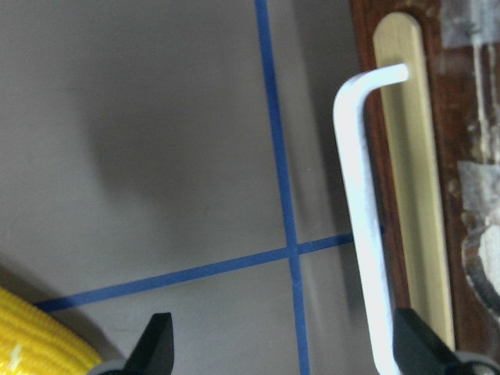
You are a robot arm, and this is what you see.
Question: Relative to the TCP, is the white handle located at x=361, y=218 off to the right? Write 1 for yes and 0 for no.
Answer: 1

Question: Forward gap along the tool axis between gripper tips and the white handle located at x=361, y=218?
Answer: The white handle located at x=361, y=218: 0.6 in.

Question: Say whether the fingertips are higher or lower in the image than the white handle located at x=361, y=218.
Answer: In the image, the fingertips appear lower than the white handle located at x=361, y=218.

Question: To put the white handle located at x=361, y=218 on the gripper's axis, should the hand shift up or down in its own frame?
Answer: Shift up.

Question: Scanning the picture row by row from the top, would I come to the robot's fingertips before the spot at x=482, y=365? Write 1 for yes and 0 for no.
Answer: 1.

